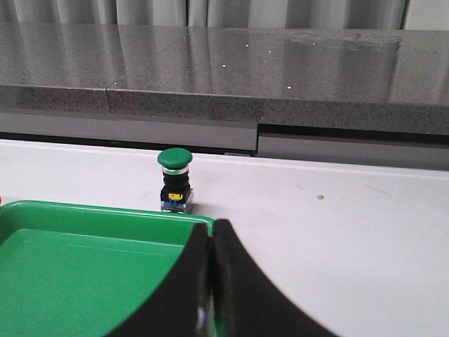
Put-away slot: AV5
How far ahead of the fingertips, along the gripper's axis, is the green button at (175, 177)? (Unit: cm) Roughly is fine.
26
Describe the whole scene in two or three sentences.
A green tray sits at the left of a white surface, with a small upright part with a green domed cap and a dark body standing just behind it. A dark, blurry gripper reaches in from the bottom of the photo. A speckled stone-like ledge runs across the background.
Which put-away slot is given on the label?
The put-away slot is AV5.
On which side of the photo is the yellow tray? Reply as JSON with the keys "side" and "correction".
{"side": "left", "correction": "The tray is green, not yellow."}
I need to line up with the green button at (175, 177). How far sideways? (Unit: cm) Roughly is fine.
left: 4
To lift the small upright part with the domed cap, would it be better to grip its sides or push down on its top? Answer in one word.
Sides
